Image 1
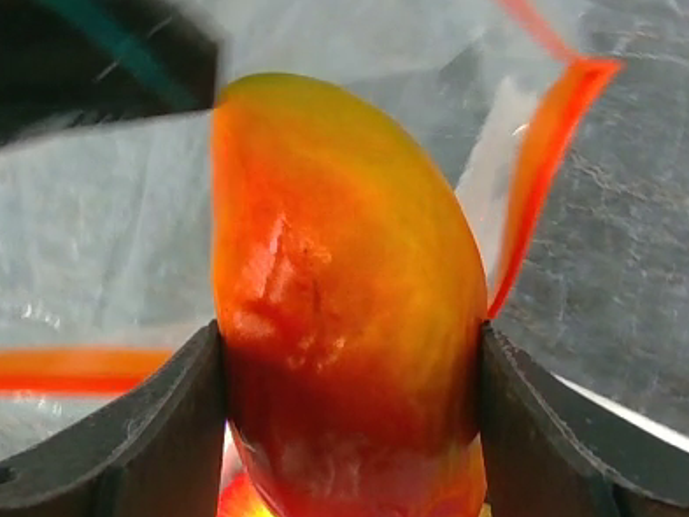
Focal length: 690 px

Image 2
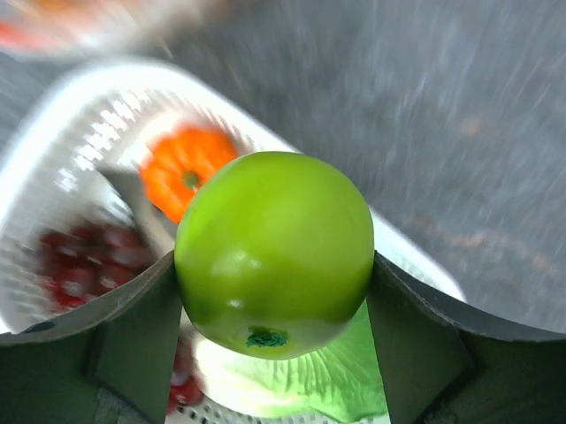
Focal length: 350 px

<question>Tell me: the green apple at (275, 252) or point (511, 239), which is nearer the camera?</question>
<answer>The green apple at (275, 252)</answer>
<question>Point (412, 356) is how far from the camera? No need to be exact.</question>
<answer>9 centimeters</answer>
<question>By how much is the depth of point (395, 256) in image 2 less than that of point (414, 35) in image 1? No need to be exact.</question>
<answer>6 centimeters</answer>
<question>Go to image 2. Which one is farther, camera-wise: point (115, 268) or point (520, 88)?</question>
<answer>Point (520, 88)</answer>
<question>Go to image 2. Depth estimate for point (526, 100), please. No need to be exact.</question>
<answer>32 centimeters</answer>
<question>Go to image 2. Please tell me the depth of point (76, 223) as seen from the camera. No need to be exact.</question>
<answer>30 centimeters</answer>
